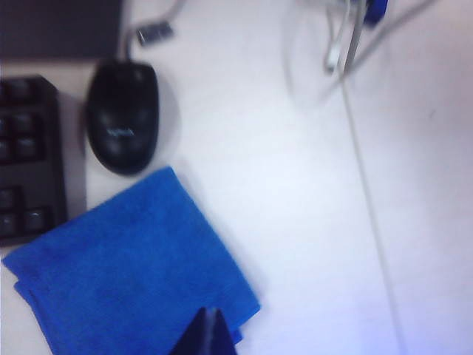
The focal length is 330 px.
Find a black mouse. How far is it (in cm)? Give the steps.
Position in the image: (123, 115)
Endpoints: (121, 60), (121, 175)
Span in the image = 175 - 60 = 115 px
Actual span: about 10.6 cm
Distance from the camera = focal length * actual span / span in the image = 330 * 10.6 / 115 = 30.4 cm
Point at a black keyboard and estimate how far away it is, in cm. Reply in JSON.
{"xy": [29, 158], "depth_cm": 26.5}
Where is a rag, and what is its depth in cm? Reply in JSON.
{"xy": [129, 270], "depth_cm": 27.4}
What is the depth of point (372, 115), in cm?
36.1
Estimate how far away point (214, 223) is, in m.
0.307
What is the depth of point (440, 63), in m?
0.392
